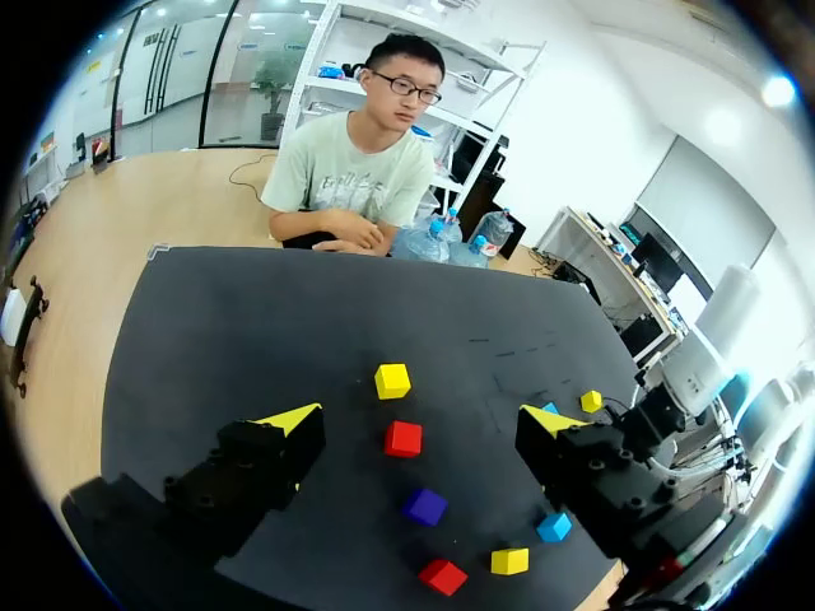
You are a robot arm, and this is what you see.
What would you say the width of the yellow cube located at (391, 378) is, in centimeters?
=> ~3.5 centimeters.
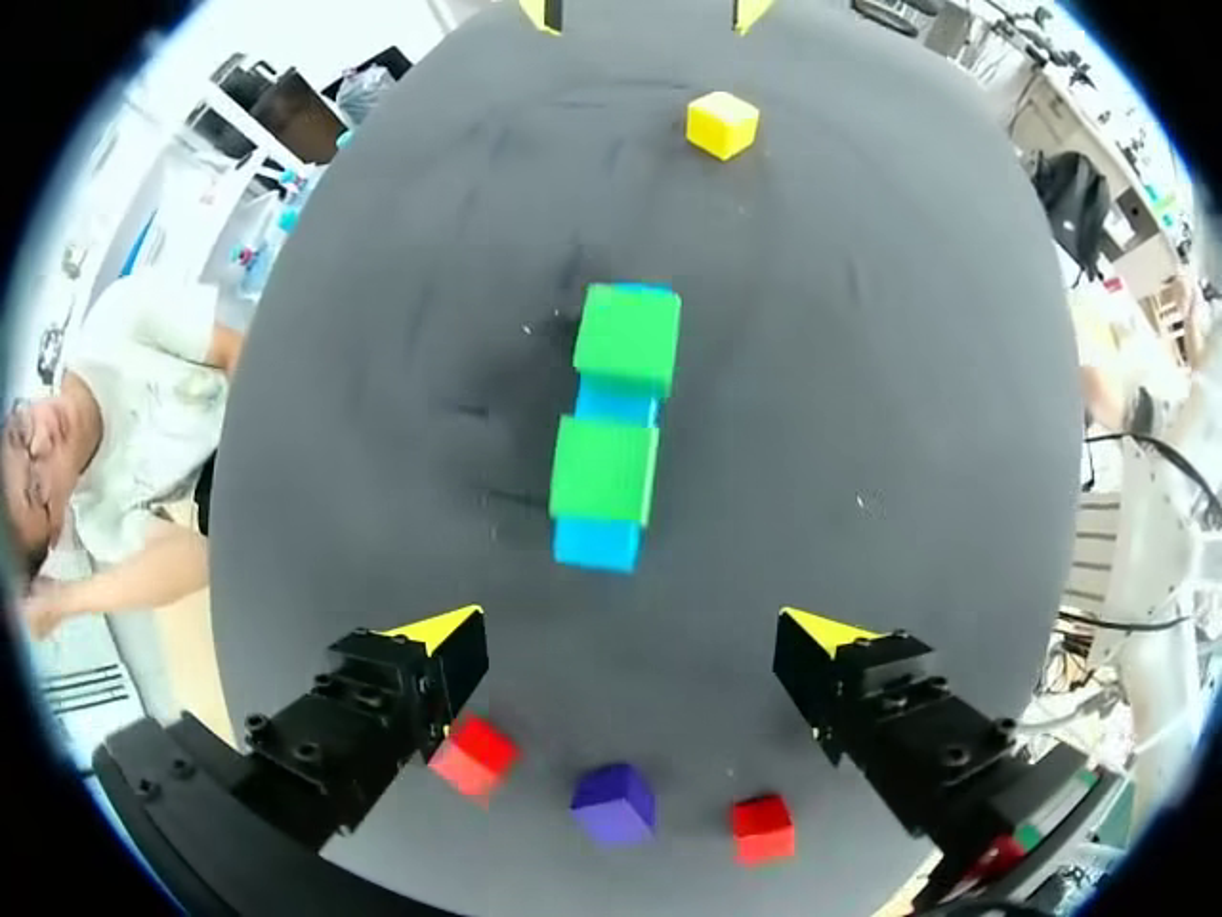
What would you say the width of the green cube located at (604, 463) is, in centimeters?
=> ~3.0 centimeters.
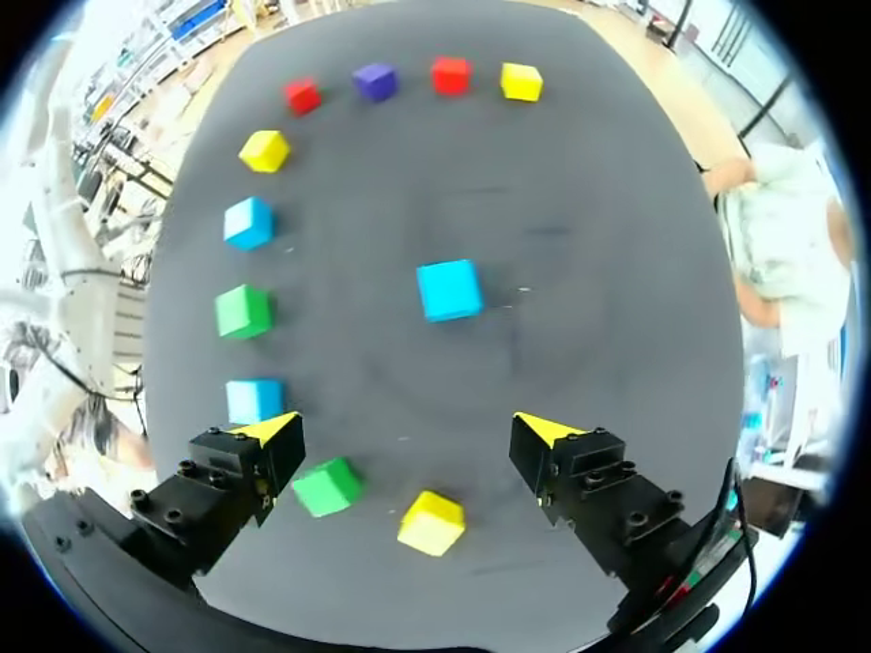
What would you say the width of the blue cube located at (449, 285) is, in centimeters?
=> ~3.3 centimeters.
